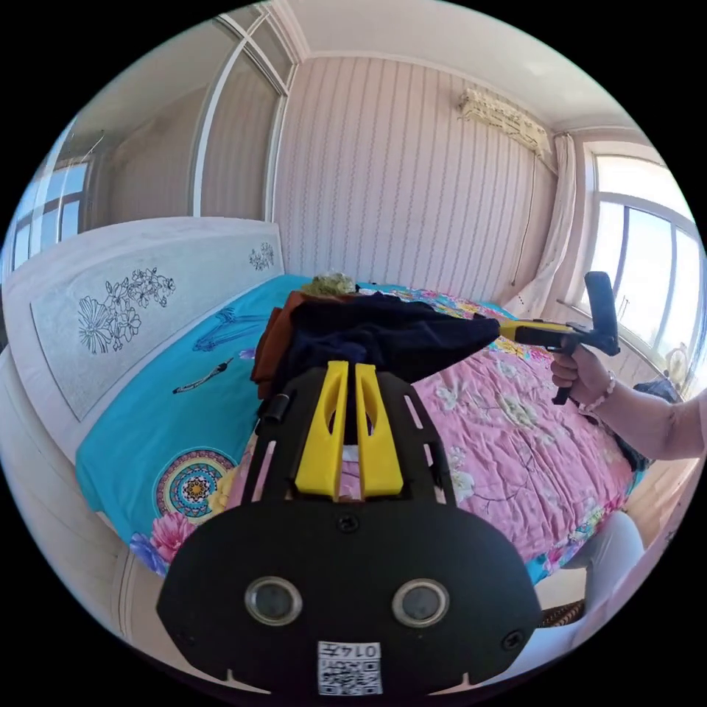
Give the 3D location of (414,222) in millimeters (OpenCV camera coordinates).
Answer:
(521, -1227, 1552)

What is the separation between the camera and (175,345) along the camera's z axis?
0.667 m

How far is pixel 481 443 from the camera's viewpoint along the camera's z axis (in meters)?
0.457

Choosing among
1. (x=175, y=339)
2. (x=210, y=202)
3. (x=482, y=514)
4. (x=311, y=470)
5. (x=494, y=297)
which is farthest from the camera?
(x=494, y=297)

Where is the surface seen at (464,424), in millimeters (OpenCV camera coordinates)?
(304, 178, 517)

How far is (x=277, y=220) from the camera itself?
1551 mm

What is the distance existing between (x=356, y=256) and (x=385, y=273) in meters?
0.310

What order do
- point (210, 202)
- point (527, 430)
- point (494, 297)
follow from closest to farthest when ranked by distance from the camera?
point (527, 430), point (210, 202), point (494, 297)

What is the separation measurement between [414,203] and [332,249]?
845 millimetres

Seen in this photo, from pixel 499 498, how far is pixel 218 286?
4.473 ft

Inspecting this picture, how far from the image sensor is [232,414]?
0.468 meters

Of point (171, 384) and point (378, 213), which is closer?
point (171, 384)

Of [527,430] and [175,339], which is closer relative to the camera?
[527,430]

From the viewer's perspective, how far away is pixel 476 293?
1.866 m

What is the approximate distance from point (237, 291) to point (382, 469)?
132.3cm

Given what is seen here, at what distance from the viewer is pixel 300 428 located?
0.250 feet

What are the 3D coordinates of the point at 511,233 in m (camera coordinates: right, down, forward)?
(1.566, -1.273, 1.486)

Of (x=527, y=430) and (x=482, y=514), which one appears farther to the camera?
(x=527, y=430)

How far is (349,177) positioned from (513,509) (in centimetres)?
218.3

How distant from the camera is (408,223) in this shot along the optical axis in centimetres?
156.2

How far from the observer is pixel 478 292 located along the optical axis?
1.854m

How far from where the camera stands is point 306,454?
0.225 feet

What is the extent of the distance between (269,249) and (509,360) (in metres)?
1.797
